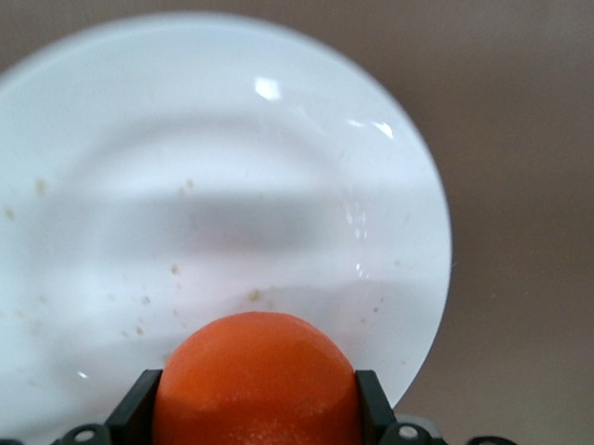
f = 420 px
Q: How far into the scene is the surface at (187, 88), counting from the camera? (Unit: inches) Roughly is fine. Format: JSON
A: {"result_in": 7}
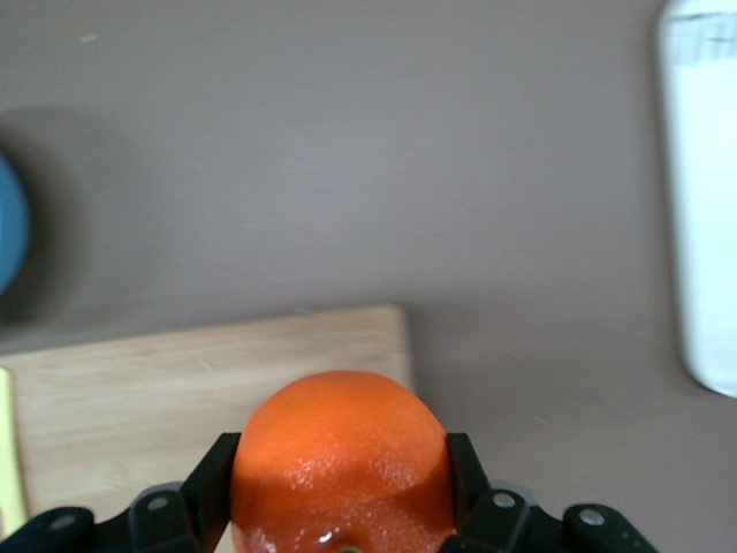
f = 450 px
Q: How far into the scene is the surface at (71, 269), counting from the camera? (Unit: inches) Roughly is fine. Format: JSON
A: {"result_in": 10}
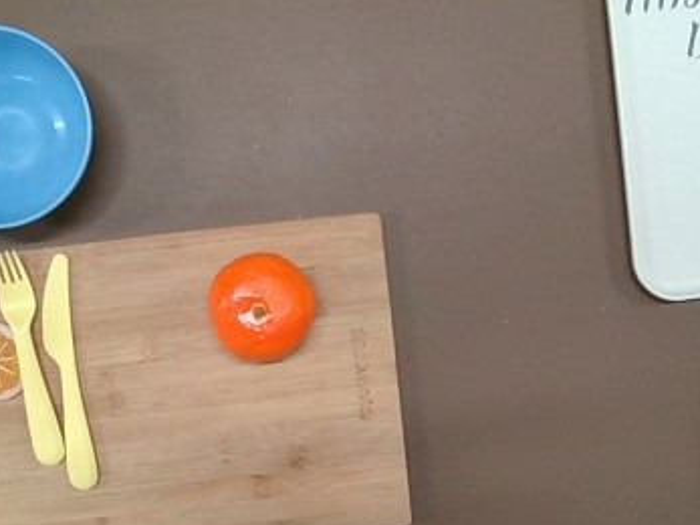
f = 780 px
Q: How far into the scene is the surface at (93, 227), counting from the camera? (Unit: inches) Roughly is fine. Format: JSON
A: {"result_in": 23}
